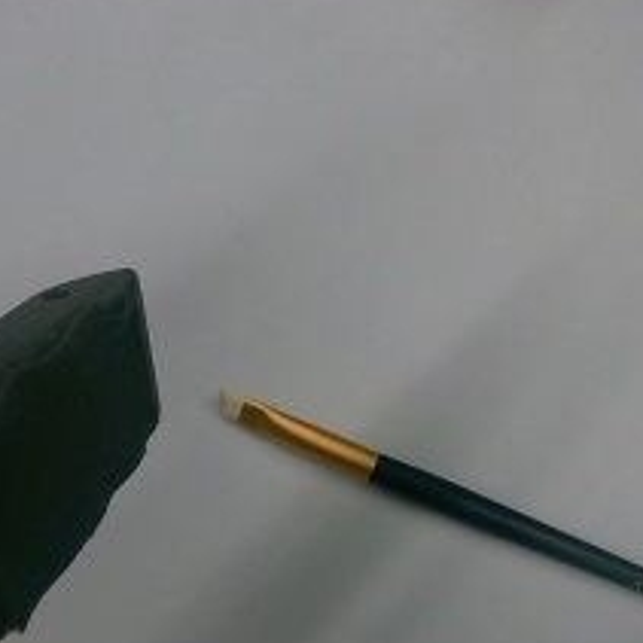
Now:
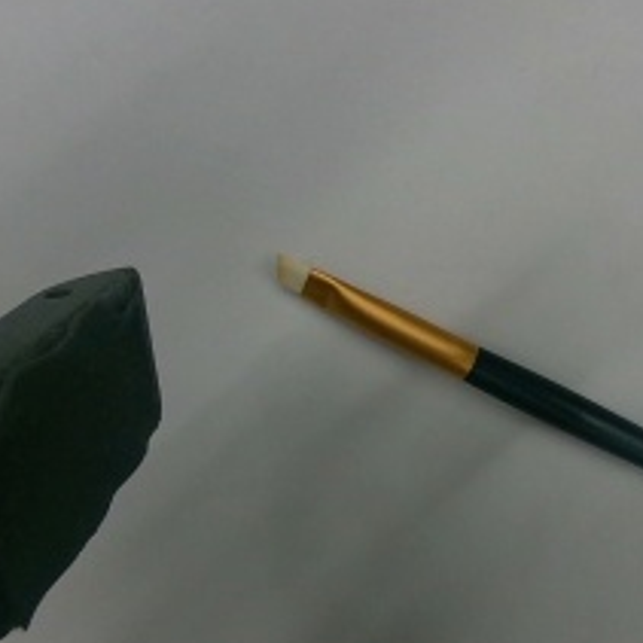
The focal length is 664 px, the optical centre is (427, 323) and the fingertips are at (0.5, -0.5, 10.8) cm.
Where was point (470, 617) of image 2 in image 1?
out of view
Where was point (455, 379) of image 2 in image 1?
[362, 480]
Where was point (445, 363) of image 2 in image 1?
[353, 466]
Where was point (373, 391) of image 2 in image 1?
[296, 498]
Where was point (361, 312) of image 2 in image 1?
[285, 430]
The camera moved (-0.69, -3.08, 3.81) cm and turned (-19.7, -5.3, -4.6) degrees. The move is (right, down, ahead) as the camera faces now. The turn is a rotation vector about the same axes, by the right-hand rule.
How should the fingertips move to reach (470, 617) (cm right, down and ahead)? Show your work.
Same point in image 1: out of view, so can't triangulate
Estimated depth: about 13.5 cm
Right of the camera = (x - centre x) * depth / focal length = (470 - 427) * 13.5 / 664 = 0.9 cm
Down from the camera = (y - centre y) * depth / focal length = (617 - 323) * 13.5 / 664 = 6.0 cm
Offset = (right, down, depth) - fingertips = (0.9, 6.0, 13.5) - (0.5, -0.5, 10.8) = (0.4, 6.5, 2.7) cm
Between the fingers? no
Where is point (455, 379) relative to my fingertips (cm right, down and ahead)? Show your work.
Same point in image 1: (362, 480)
Lens distortion: small
Without the rotation = (362, 480) rotated by (19.7, 5.3, 4.6) degrees = (422, 245)
Disparity in y = 245 - 379 = -134 px
Pixels from centre = 245 - 323 = -78 px
Depth = (focal length * move down - pixels from centre * move ahead) / disparity = (664 * (-3.08) - (-78) * 3.81) / (-134) = (-2045.12 - (-297.18)) / (-134) = -1747.94 / (-134) = 13.0 cm
Right of the camera = (x - centre x) * depth / focal length = (455 - 427) * 13.0 / 664 = 0.5 cm
Down from the camera = (y - centre y) * depth / focal length = (379 - 323) * 13.0 / 664 = 1.1 cm
Offset = (right, down, depth) - fingertips = (0.5, 1.1, 13.0) - (0.5, -0.5, 10.8) = (0.0, 1.6, 2.2) cm
Between the fingers? no
